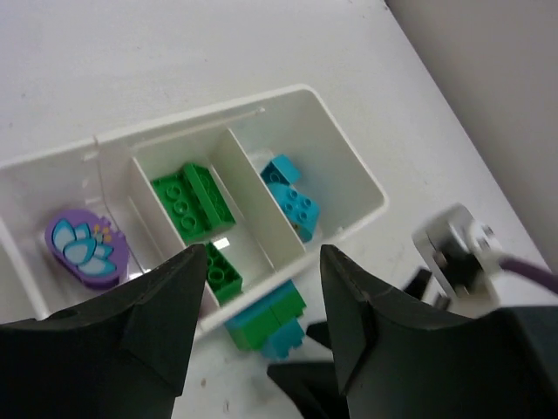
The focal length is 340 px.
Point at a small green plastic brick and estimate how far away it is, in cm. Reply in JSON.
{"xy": [214, 204], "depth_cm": 30.8}
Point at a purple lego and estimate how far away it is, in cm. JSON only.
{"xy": [82, 240], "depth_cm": 24.3}
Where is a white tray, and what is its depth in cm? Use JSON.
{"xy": [101, 174], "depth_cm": 24.6}
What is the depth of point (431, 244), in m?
0.180
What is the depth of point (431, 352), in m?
0.048
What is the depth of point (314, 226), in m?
0.329
